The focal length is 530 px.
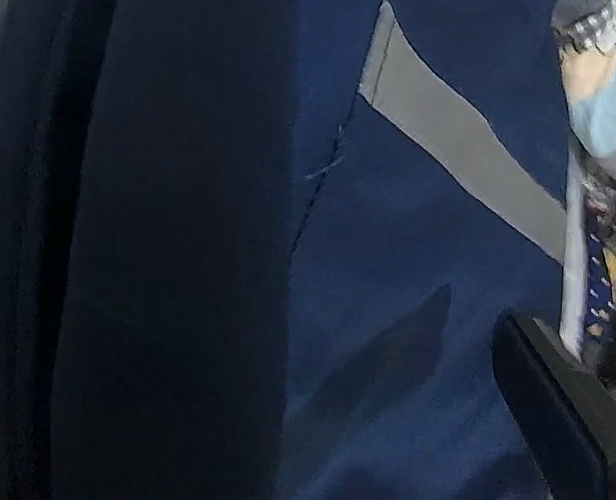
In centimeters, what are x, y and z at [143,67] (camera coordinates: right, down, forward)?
(-2.2, -2.4, 6.6)

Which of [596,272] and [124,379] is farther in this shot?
[596,272]

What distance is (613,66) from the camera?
1.984 ft

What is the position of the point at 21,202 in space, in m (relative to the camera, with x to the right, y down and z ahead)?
(-0.047, -0.006, 0.077)

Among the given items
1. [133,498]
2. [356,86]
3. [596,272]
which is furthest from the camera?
[596,272]

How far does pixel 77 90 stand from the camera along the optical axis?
0.257 feet

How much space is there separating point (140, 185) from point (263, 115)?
19 millimetres

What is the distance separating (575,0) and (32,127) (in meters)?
0.592

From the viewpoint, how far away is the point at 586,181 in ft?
2.697

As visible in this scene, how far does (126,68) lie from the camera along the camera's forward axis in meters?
0.066

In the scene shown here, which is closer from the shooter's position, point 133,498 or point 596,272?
point 133,498

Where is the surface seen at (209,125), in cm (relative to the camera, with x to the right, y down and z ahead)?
(-1.3, -1.6, 6.5)

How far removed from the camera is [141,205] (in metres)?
0.063

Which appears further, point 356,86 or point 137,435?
point 356,86

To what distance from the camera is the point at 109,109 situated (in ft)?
0.215

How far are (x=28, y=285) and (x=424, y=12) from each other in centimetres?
10.7

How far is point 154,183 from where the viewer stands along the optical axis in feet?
0.208

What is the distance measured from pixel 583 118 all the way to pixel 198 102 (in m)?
0.741

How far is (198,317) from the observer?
2.43 inches

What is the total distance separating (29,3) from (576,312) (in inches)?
30.73

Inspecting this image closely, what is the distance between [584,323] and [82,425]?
2.759 ft

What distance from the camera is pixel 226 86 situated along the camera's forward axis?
0.066 meters

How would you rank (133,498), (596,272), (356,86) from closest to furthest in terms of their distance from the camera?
(133,498) → (356,86) → (596,272)
